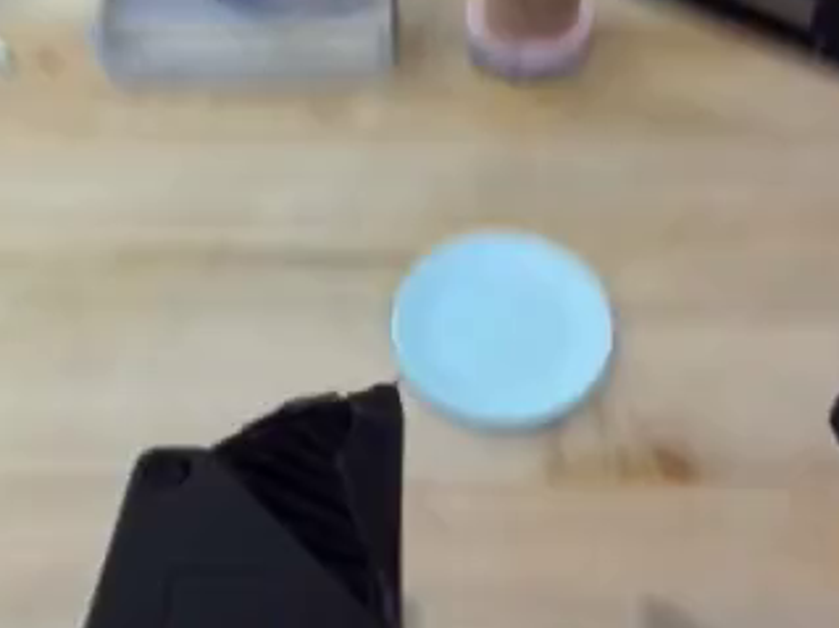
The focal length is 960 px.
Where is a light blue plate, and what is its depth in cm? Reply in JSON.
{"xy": [506, 329], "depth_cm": 50.4}
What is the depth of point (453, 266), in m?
0.52
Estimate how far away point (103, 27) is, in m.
0.58
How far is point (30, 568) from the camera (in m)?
0.46
